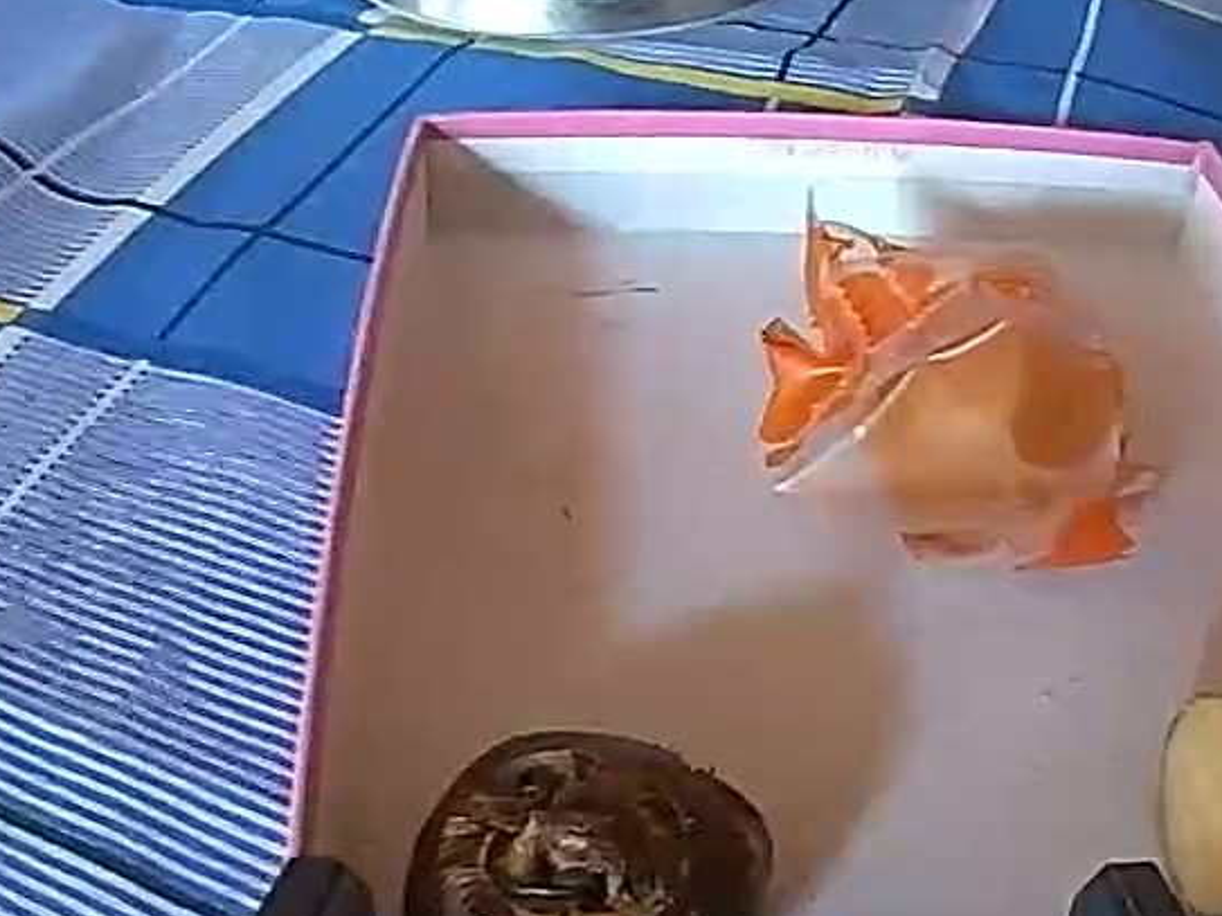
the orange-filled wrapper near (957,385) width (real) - 5.8 centimeters.
